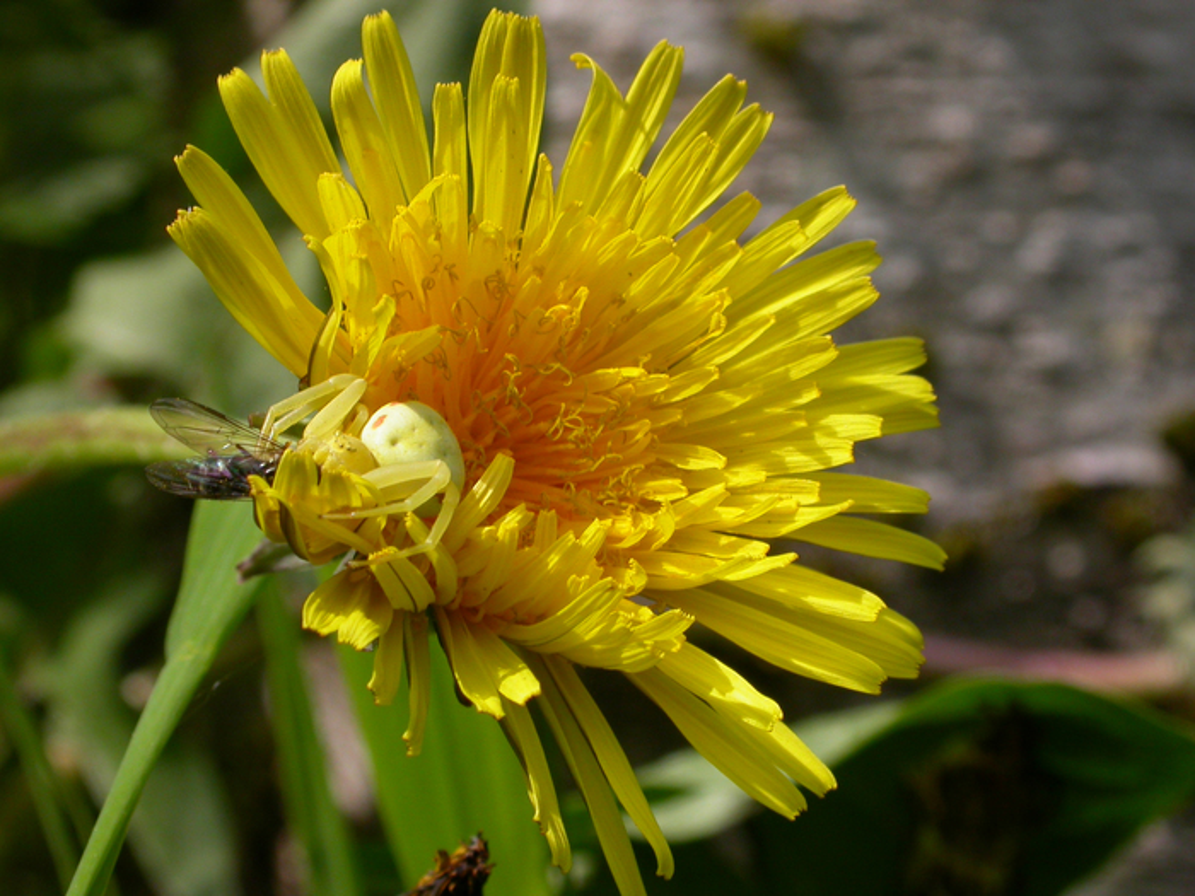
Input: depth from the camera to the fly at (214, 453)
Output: 2.3 in
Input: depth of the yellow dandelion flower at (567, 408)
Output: 2.8 in
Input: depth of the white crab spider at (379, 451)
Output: 2.3 in
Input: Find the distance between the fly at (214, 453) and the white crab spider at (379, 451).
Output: 0.3 in
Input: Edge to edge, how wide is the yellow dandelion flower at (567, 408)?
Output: 1.7 in
